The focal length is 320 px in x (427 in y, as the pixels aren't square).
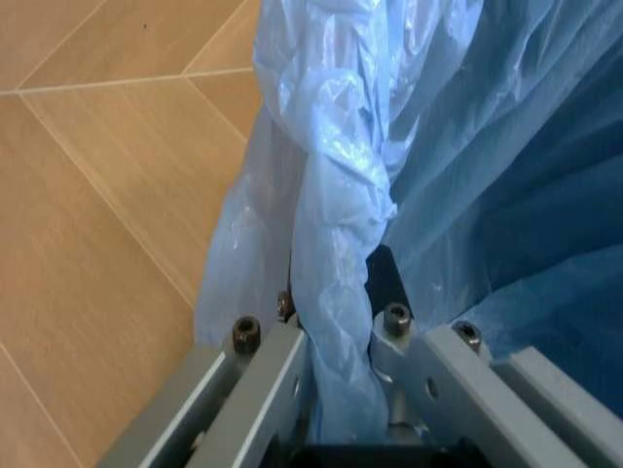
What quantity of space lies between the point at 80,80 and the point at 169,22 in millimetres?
118

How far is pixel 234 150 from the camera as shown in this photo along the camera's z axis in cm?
35.6

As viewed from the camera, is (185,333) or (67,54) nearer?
(185,333)

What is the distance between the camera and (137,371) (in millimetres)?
305

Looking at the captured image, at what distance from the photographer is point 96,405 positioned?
0.30 m

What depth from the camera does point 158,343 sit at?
0.31 m

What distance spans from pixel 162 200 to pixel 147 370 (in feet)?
0.44

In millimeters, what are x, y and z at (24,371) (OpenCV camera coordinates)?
(-275, 99, 301)

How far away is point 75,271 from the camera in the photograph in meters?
0.32

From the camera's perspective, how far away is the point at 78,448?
0.29 metres

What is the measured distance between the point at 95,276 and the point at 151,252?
58 mm

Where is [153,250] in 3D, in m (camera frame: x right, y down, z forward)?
(-0.164, 0.011, 0.330)

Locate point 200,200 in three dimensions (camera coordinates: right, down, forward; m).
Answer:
(-0.119, -0.029, 0.343)

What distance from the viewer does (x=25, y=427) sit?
29.2 cm

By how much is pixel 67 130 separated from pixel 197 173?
0.516 ft

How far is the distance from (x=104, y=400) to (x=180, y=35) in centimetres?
32.1

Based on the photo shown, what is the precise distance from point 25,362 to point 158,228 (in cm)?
15.4

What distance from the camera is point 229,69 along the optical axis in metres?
0.38

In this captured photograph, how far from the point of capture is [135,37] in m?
0.39

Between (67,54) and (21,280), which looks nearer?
(21,280)

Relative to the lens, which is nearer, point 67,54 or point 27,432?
point 27,432
